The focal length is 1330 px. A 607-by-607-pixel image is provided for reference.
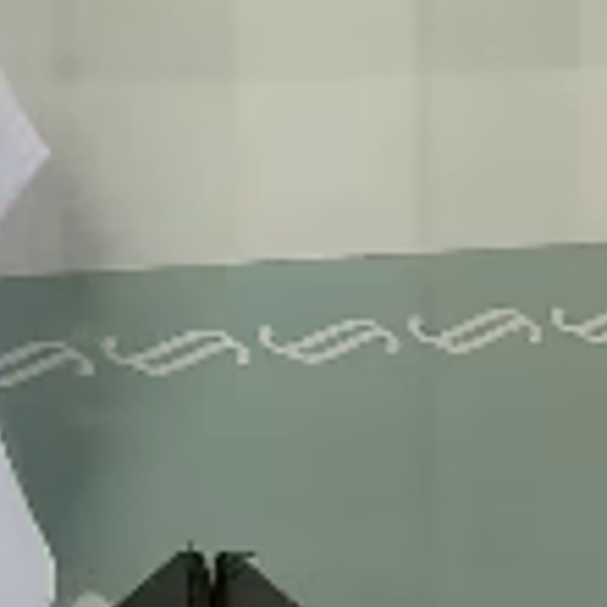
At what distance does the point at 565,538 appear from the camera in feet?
1.05

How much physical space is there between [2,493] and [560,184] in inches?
5.67

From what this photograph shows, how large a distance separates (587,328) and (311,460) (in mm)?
73

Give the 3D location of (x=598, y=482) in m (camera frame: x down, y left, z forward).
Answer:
(0.043, -0.071, 0.320)

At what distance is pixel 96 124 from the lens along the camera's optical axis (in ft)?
0.92

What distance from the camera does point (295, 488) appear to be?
300mm

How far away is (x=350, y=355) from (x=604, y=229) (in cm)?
6.7

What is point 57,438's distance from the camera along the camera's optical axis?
0.29m

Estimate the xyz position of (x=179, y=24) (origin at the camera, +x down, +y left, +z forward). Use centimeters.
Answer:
(-5.9, 2.6, 28.4)

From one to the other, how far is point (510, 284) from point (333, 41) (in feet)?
0.23

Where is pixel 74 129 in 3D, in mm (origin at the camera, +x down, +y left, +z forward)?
(-37, 48, 281)

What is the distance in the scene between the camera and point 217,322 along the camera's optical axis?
0.29 meters

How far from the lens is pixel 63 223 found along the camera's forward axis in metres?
0.28

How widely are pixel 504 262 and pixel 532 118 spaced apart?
0.108 ft

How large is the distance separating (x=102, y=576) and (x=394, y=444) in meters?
0.07

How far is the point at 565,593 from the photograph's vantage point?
0.32 metres

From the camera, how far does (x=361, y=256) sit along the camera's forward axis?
11.80 inches

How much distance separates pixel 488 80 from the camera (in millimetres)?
304
